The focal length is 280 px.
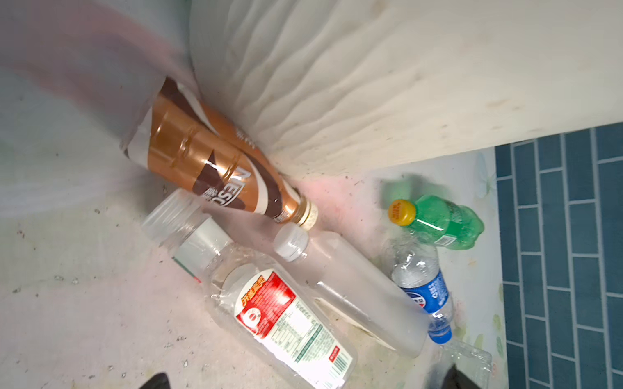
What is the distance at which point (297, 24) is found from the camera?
0.135 m

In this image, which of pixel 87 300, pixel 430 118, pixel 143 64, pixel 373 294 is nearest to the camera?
pixel 430 118

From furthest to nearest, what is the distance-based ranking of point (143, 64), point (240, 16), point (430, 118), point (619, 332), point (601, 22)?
point (619, 332)
point (143, 64)
point (240, 16)
point (430, 118)
point (601, 22)

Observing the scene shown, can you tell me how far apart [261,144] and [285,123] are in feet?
0.164

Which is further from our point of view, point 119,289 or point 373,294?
point 373,294

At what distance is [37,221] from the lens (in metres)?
0.181

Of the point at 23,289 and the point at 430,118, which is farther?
the point at 23,289

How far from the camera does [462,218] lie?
0.372 m

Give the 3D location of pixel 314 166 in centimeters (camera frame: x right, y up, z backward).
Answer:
(0.2, 2.1, -24.1)

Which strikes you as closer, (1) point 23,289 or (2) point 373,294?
(1) point 23,289

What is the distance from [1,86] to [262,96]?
169 millimetres

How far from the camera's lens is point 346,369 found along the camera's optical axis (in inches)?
9.00

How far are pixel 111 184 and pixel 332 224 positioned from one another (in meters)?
0.216

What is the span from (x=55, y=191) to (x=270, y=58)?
0.171m

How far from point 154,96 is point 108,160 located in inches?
2.79

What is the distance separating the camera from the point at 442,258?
446 millimetres

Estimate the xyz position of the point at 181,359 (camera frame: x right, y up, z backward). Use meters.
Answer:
(-0.108, -0.129, -0.216)

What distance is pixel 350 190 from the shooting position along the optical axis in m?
0.346

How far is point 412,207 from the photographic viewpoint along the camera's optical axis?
13.42 inches

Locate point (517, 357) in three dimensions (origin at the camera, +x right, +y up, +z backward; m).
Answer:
(0.458, -0.338, -0.590)

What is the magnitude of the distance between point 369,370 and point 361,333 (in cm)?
4.5

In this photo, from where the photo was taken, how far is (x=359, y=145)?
0.597ft

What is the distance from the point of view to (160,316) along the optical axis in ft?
0.696
